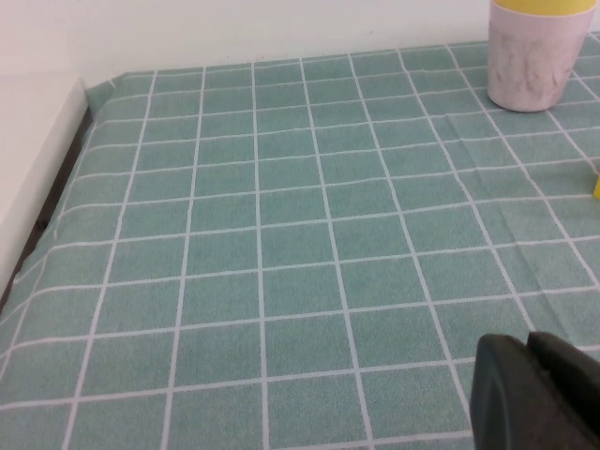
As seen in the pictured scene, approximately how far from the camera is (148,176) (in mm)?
456

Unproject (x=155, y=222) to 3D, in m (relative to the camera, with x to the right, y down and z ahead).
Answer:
(-0.106, -0.006, 0.411)

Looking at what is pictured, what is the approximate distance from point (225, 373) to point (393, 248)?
13.7 cm

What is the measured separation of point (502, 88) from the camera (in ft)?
1.589

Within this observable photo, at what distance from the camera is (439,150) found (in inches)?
17.99

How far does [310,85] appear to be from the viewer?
55.8 centimetres

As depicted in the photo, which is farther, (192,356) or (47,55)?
(47,55)

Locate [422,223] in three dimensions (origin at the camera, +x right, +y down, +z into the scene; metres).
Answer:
(0.082, -0.005, 0.391)

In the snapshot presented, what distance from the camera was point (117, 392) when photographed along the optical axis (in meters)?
0.305

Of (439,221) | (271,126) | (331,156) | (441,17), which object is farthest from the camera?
(441,17)

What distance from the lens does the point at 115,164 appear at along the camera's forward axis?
0.473 m

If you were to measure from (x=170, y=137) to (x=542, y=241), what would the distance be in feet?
1.026

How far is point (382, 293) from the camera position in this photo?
1.134 ft

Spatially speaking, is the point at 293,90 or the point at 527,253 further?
the point at 293,90

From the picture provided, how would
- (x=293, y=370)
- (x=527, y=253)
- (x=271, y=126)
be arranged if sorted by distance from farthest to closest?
(x=271, y=126) → (x=527, y=253) → (x=293, y=370)

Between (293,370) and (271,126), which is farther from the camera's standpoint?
(271,126)

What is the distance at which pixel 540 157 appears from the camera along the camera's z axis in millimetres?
440

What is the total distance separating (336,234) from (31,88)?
380mm

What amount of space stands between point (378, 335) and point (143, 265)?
0.530 ft

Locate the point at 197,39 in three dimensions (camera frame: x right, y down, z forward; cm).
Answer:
(-10.7, -19.7, 58.9)

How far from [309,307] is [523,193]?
182 millimetres

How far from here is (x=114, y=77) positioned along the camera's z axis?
1.999 feet

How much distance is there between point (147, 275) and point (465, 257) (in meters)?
0.204
